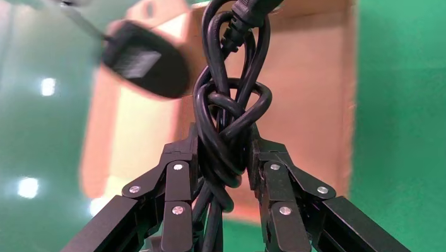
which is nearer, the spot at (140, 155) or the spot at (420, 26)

It looks like the spot at (420, 26) is nearer.

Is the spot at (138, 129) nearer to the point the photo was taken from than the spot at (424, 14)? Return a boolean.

False

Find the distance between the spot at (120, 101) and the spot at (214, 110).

It comes to 32.5 centimetres.

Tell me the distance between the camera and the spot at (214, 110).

I'd estimate 15.3 centimetres.

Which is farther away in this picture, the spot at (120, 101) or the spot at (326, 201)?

the spot at (120, 101)

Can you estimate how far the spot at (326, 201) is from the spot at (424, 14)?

The distance is about 27.8 centimetres.

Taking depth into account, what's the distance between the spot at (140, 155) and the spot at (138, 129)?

~4.1 centimetres

